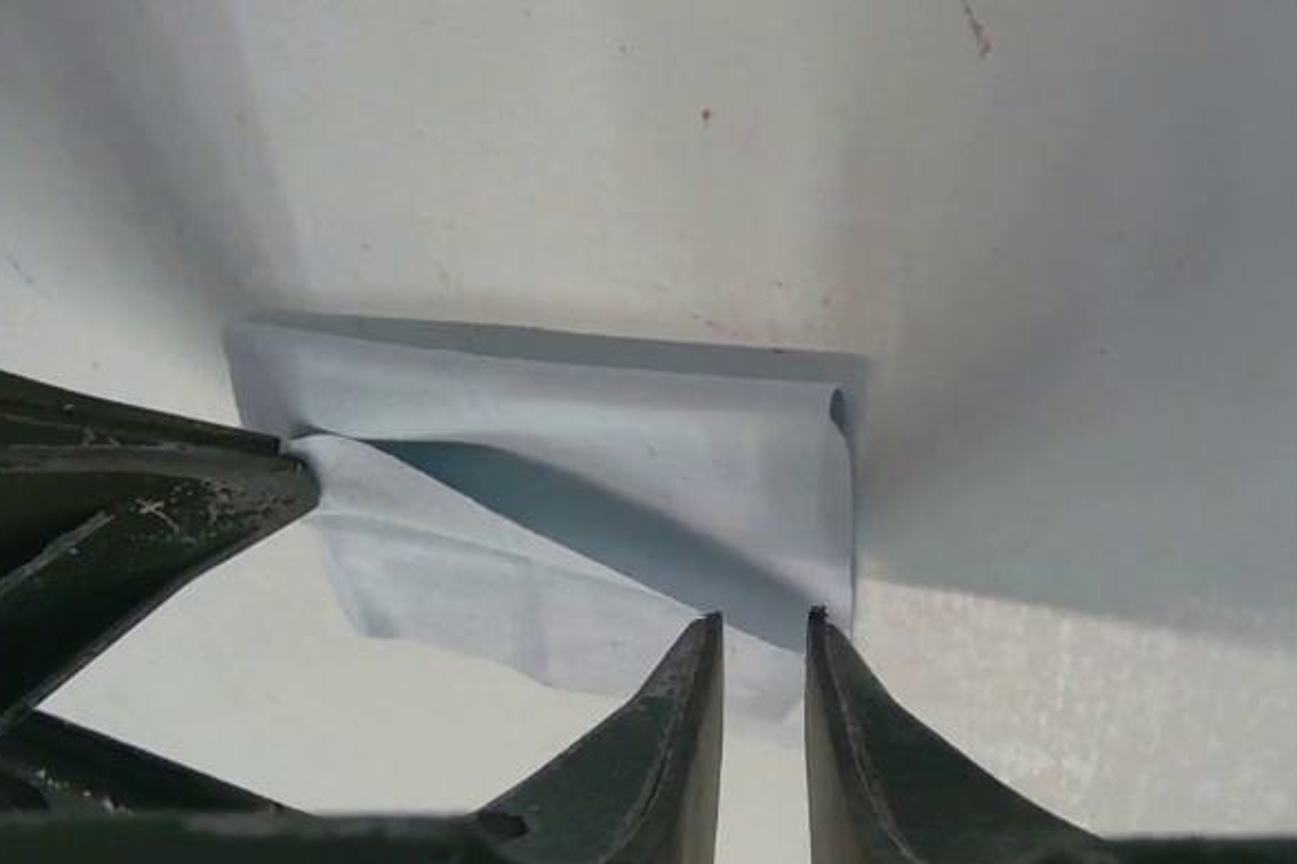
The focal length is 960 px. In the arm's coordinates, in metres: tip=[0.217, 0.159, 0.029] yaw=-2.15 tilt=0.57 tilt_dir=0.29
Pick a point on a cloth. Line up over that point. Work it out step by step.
Cloth: at (582, 473)
Where the gripper would land: (814, 574)
Error right in the image ≈ -0.047 m
Error up in the image ≈ 0.009 m
Image right, in the arm's axes = (cos(yaw), sin(yaw)) = (cos(-2.15), sin(-2.15)) = (-0.547, -0.837)
Image up, in the arm's axes = (-sin(yaw), cos(yaw)) = (0.837, -0.547)
Move = error right * image right + error up * image up = -0.047 * (-0.547, -0.837) + 0.009 * (0.837, -0.547) = (0.033, 0.034) m
Goal = tip + move = (0.217, 0.159) + (0.033, 0.034) = (0.250, 0.193) m
Distance to move = sqrt(0.033^2 + 0.034^2) = 0.047 m
Already lined up (within 0.02 m)? 0.047 >= 0.02, so no
